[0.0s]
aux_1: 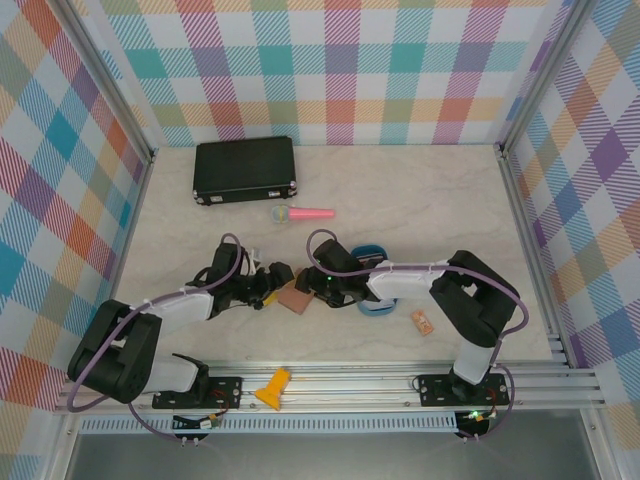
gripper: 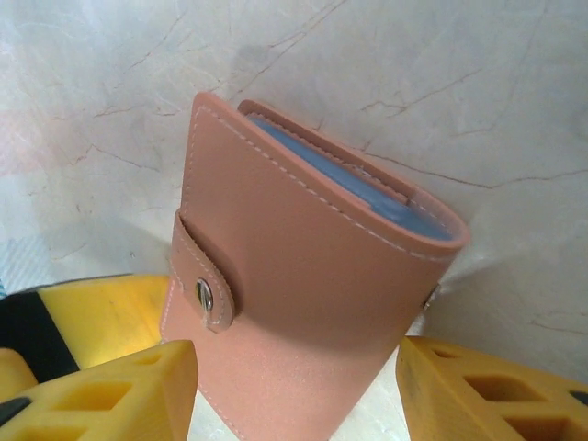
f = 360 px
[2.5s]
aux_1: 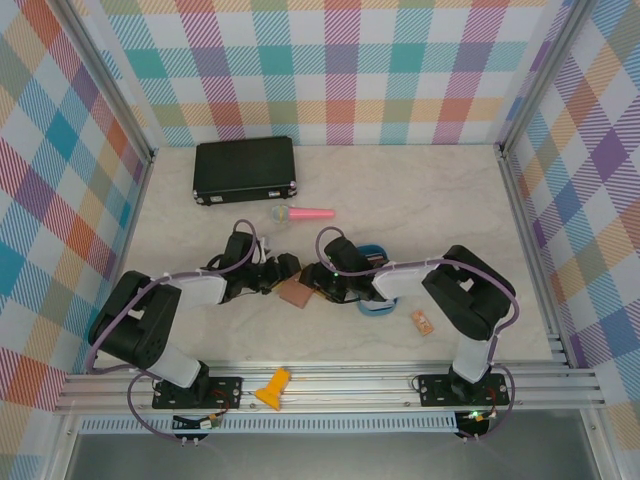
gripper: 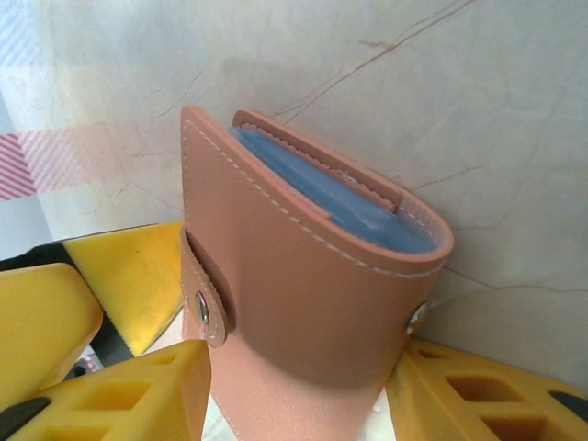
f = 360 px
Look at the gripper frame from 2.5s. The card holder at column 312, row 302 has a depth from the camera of 2.8 in.
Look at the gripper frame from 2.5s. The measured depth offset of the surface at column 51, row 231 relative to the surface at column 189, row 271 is 14.1 in.
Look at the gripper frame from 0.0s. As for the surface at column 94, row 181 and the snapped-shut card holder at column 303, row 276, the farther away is the surface at column 94, row 181.
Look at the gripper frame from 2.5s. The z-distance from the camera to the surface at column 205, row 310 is 4.1 in.
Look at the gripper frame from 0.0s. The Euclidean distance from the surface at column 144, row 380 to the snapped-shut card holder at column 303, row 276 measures 1.6 in.
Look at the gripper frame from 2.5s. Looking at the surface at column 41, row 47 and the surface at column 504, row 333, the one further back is the surface at column 41, row 47.
